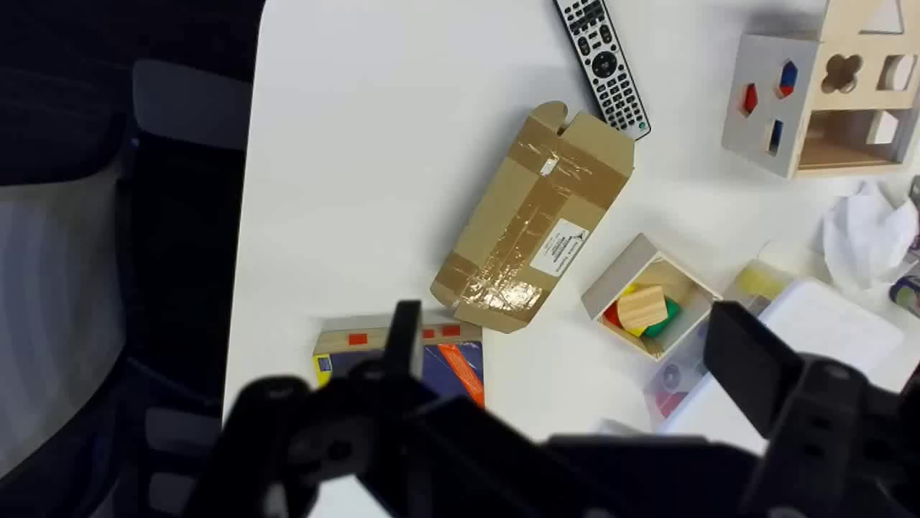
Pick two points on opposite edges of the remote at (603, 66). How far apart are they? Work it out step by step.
Real size ≈ 4.8 cm
Endpoints: (586, 74), (624, 58)
Size in the image = √((624 − 586)² + (74 − 58)²) = 41 px
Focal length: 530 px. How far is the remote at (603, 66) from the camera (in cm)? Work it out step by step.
Depth = focal length × real size ÷ size in the image = 530 × 4.8 ÷ 41 = 62.0 cm
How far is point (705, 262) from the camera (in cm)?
77.3
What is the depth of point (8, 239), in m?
0.751
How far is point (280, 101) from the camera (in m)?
0.636
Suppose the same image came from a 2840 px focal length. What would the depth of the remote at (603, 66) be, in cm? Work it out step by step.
Depth = focal length × real size ÷ size in the image = 2840 × 4.8 ÷ 41 = 332.5 cm
